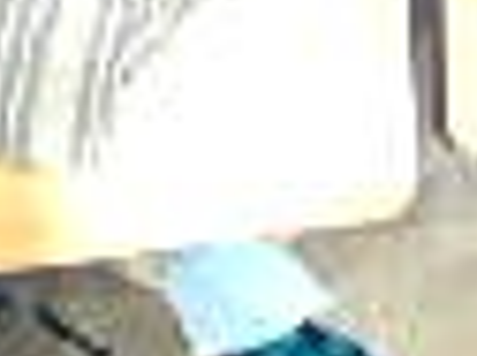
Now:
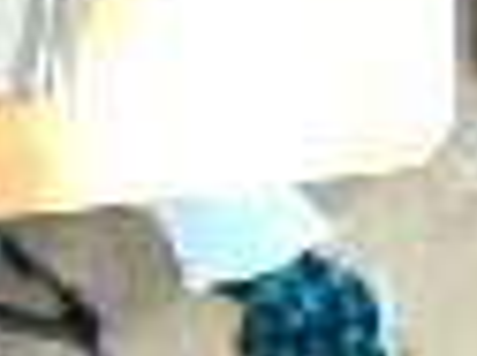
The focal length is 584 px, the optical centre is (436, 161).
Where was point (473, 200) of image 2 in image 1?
[465, 266]
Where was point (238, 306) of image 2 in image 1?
out of view
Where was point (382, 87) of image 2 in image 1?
[358, 155]
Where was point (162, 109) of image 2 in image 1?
[185, 178]
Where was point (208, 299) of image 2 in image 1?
out of view
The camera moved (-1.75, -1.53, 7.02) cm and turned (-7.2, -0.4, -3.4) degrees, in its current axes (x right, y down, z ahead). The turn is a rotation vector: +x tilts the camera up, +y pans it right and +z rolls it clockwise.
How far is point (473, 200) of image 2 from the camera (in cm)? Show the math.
In image 1: (465, 266)
Lens distortion: small
With the camera's turn undone = (465, 266) rotated by (7.2, 0.4, 3.4) degrees = (465, 193)
Parallax in x = 465 − 473 = -8 px, too small to triangulate
Depth ≈ 139.7 cm
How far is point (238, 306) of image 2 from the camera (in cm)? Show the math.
In image 1: out of view, so can't triangulate
Depth ≈ 112.5 cm
